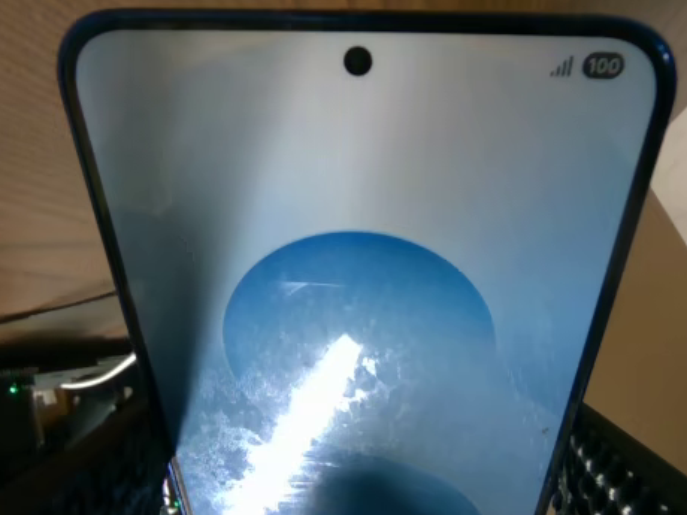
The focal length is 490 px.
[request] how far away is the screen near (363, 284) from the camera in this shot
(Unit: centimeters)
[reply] 7 centimeters
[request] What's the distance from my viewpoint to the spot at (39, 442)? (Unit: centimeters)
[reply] 44 centimeters
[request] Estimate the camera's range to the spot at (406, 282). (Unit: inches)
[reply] 3 inches
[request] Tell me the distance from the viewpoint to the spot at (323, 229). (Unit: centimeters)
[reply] 7 centimeters
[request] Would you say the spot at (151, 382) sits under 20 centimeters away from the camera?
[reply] yep
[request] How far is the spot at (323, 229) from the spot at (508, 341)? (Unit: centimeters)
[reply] 3 centimeters
